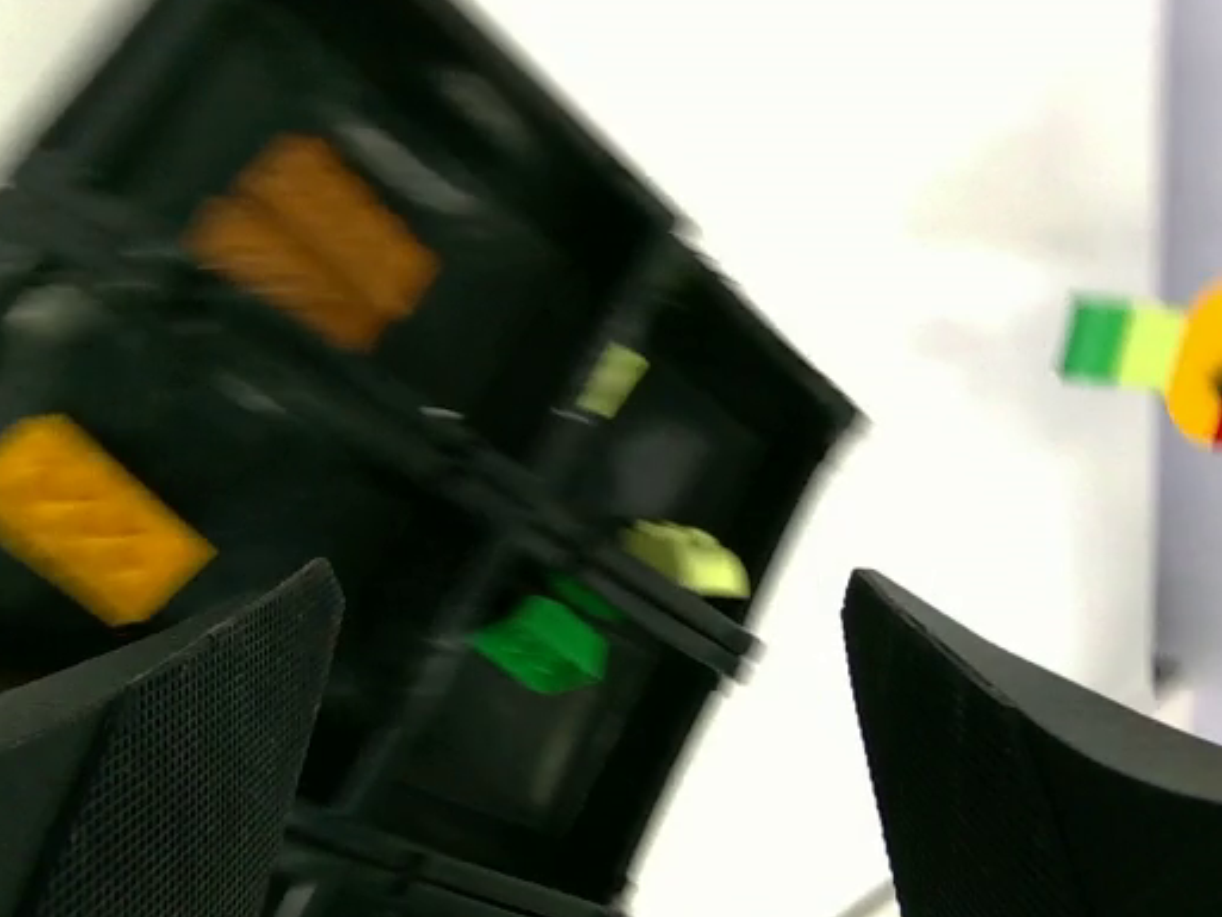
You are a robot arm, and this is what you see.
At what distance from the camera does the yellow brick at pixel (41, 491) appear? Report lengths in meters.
0.28 m.

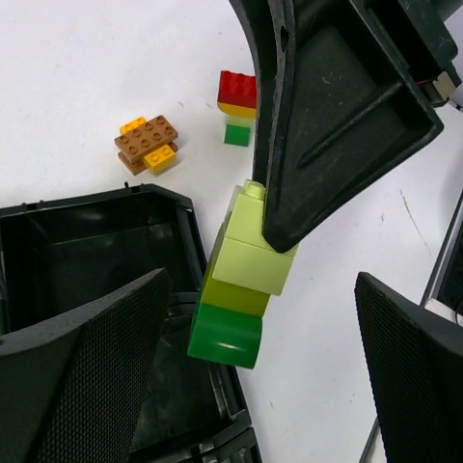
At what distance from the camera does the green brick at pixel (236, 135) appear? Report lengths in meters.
0.49 m.

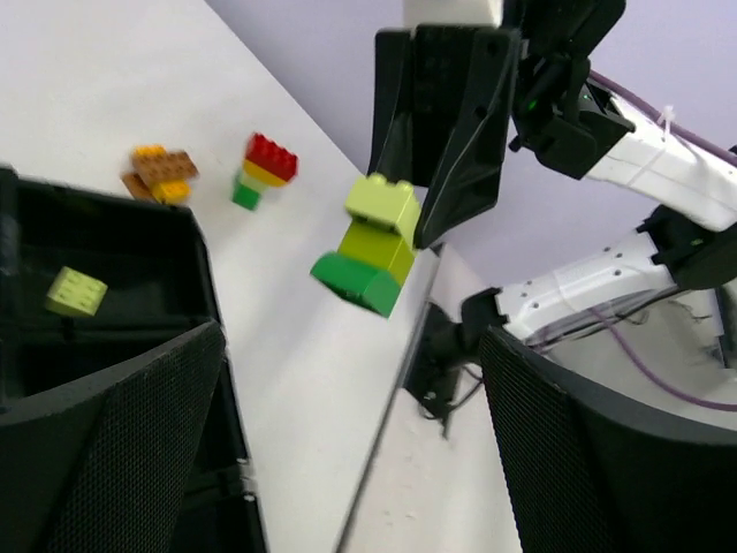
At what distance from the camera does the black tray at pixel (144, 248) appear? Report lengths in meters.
0.44 m.

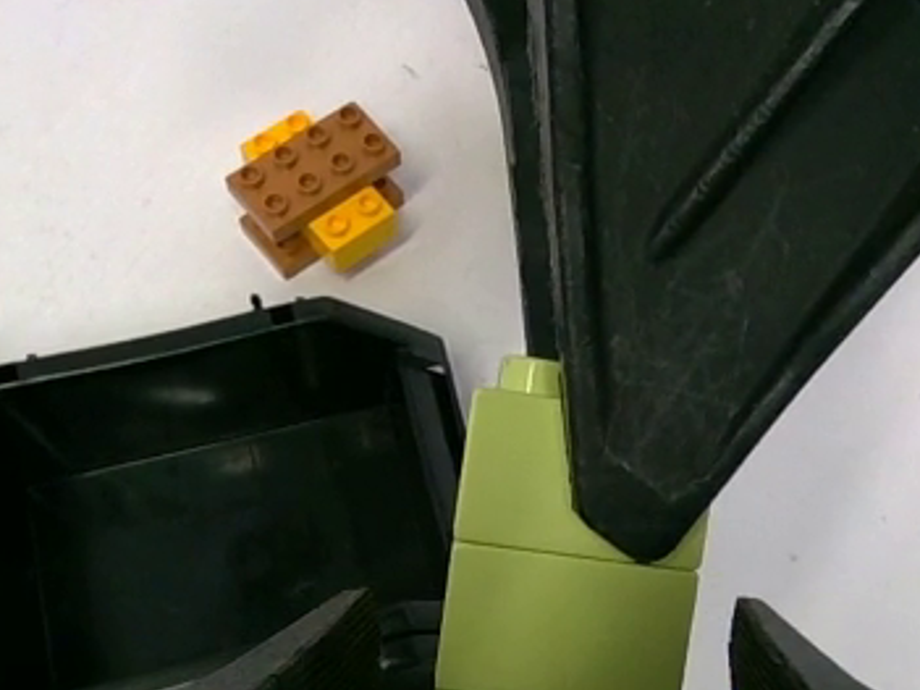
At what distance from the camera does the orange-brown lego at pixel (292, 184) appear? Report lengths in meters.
0.41 m.

